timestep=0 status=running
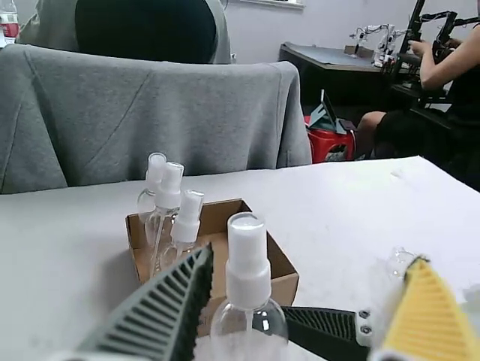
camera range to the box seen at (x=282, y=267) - 380 mm
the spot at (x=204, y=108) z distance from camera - 589 mm
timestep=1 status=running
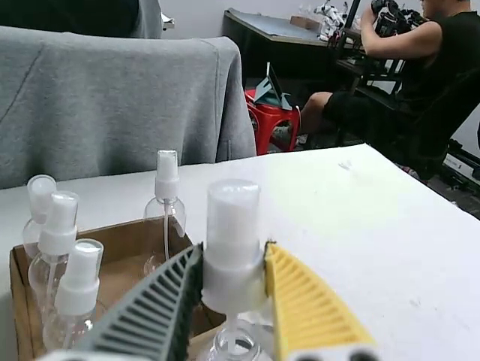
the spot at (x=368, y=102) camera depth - 1782 mm
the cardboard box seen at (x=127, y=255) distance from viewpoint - 394 mm
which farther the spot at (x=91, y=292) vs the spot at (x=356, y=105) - the spot at (x=356, y=105)
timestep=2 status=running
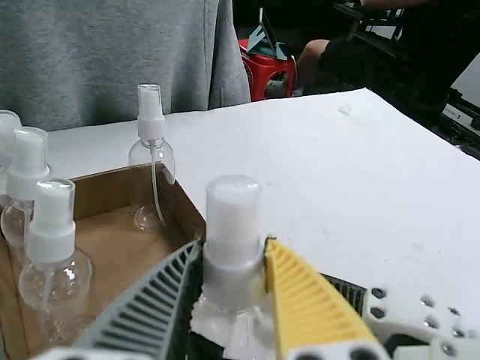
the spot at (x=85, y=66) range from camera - 453 mm
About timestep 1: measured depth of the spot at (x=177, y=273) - 107 mm
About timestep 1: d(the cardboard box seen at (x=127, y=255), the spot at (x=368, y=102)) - 1682 mm
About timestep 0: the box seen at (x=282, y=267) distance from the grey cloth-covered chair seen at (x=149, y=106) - 342 mm
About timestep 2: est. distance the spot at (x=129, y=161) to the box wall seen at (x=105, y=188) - 52 mm
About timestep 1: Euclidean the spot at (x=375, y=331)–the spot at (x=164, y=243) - 249 mm
